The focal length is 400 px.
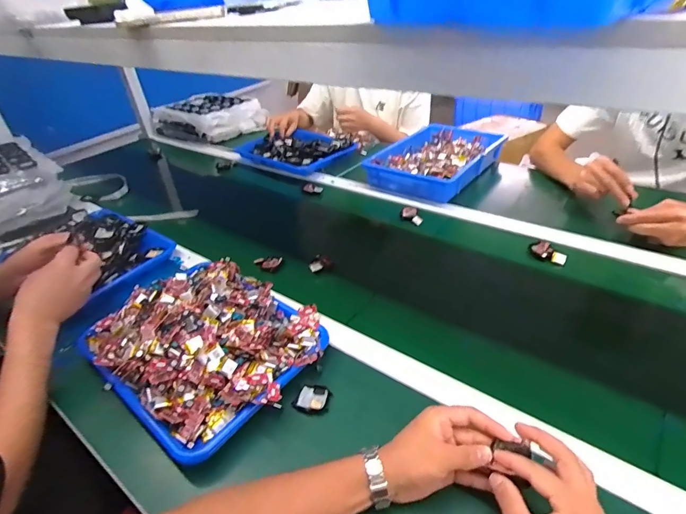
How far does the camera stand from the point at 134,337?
581 mm

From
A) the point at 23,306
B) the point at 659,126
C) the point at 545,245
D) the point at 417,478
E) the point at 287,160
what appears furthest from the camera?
the point at 287,160

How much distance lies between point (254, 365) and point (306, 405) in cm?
8.6

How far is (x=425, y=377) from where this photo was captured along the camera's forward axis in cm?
55.2

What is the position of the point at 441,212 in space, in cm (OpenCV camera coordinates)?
(21.0, -9.5, 85.6)

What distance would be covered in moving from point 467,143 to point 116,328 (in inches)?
37.49

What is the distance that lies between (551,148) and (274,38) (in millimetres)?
805

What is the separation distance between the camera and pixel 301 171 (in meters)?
1.033

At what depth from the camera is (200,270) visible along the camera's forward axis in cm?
71.4

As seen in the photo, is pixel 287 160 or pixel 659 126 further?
pixel 287 160

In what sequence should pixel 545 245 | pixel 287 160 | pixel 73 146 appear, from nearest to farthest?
pixel 545 245 → pixel 287 160 → pixel 73 146

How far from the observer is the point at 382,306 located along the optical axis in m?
0.657

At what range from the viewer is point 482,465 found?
1.272ft

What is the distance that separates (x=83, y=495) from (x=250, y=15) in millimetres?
685

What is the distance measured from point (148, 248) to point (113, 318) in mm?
231

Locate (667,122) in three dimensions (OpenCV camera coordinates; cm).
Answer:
(68.6, -28.5, 84.7)

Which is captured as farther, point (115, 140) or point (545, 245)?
point (115, 140)

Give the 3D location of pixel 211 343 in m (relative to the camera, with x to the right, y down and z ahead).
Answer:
(-0.174, 0.115, 0.532)

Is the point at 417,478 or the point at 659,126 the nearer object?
the point at 417,478

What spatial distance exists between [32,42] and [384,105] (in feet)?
2.906

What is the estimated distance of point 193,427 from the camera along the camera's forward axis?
0.480m

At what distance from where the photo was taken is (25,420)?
528mm

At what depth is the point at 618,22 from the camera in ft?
0.820
